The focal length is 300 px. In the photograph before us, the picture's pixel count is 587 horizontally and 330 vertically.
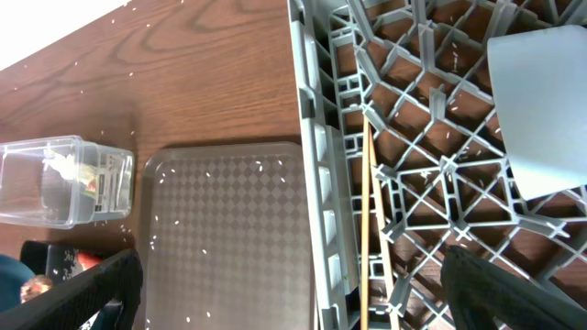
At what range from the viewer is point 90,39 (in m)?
0.601

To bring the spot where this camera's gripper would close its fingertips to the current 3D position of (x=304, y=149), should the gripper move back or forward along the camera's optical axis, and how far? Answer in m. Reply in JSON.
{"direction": "forward", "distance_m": 0.163}

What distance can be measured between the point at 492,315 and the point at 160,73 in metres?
0.539

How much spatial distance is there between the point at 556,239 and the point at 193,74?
0.477 m

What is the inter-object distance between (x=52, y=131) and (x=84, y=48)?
0.626 ft

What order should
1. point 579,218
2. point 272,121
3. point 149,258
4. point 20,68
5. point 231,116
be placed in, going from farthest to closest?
1. point 20,68
2. point 149,258
3. point 231,116
4. point 272,121
5. point 579,218

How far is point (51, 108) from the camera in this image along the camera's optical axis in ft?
2.103

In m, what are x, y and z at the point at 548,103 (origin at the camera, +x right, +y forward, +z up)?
(0.147, 0.168, 0.034)

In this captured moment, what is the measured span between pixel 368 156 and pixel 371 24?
0.137 meters

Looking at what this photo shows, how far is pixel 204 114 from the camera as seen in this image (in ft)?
1.464

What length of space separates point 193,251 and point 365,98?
31.2 centimetres

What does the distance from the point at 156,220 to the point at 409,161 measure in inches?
14.92

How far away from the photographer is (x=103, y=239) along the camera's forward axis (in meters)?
0.520

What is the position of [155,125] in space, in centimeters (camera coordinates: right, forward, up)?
(-22.4, 49.1, 6.3)

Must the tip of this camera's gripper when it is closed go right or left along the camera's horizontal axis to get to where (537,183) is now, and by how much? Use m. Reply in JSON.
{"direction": "right", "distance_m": 0.152}

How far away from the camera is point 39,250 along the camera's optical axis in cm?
57.6

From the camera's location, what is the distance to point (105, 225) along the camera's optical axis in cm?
52.2

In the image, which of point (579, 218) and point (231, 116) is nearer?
point (579, 218)

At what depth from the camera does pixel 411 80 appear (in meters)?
0.315

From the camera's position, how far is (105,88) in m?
0.561

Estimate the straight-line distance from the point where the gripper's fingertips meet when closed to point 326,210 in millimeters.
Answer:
176

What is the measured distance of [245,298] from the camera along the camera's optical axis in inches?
14.96

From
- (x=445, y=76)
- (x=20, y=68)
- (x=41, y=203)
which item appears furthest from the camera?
(x=20, y=68)

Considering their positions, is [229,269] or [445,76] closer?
[445,76]

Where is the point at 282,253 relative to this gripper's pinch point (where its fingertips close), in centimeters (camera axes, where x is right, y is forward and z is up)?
(-0.9, 26.9, -7.5)

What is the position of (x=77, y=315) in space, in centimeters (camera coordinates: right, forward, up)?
(-4.8, 6.7, -3.5)

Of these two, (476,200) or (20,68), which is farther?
(20,68)
